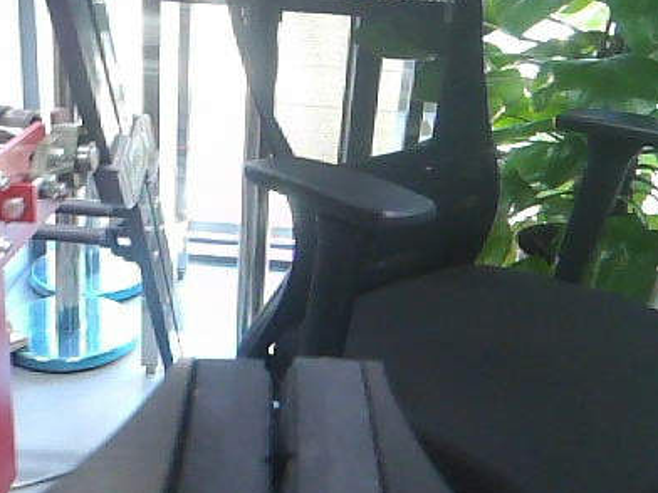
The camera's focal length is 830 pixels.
<question>Tell me how far into the scene pixel (583, 287) sits, measured from the camera. I need it in feet. Format: JSON</question>
<answer>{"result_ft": 4.1}</answer>
<question>the camera and pixel (403, 334) more than 2 ft apart? Format: JSON</question>
<answer>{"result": true}</answer>
<question>hey which is further back, pixel (425, 93) or pixel (475, 409)
Format: JSON</question>
<answer>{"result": "pixel (425, 93)"}</answer>
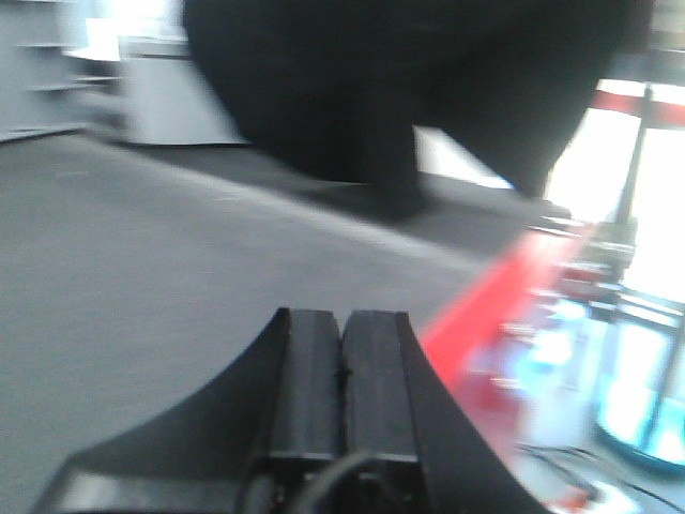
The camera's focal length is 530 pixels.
<question>Tell me how far into the scene pixel (453, 487) sits, measured from the camera. I need it in feet. Format: JSON</question>
<answer>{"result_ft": 0.2}</answer>
<question>the camera and pixel (60, 399) more than 0.49 ft apart? Format: JSON</question>
<answer>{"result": true}</answer>
<question>hey which is further back, pixel (319, 327) or pixel (437, 346)
Format: JSON</question>
<answer>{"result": "pixel (437, 346)"}</answer>
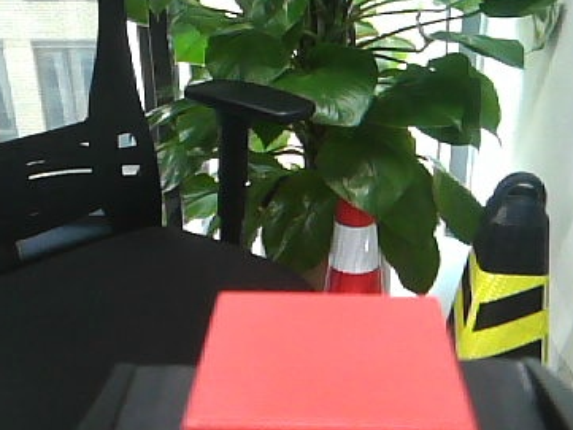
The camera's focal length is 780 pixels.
<question>Tell me how far into the scene pixel (27, 424) sits, measured from the camera. I need it in feet. Format: JSON</question>
<answer>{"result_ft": 3.0}</answer>
<question>the camera and pixel (54, 191) more than 3 ft apart? Format: JSON</question>
<answer>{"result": true}</answer>
